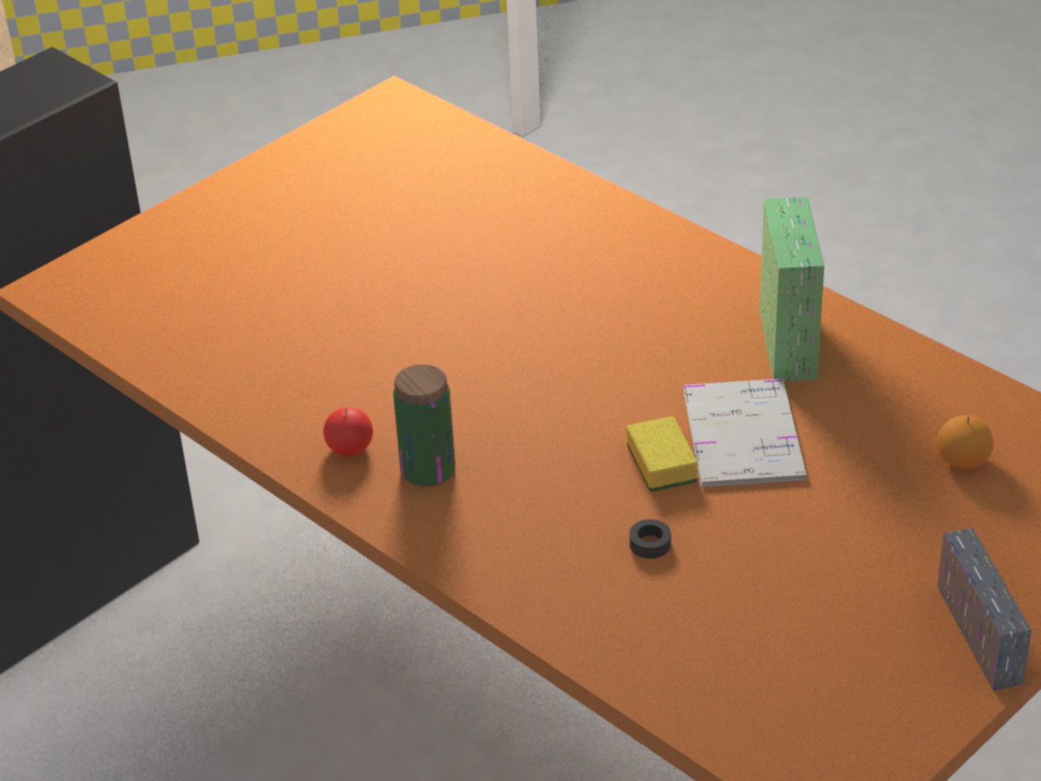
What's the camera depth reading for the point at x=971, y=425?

277 cm

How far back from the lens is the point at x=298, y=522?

405 cm

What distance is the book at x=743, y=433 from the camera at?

286 cm

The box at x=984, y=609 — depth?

248 cm

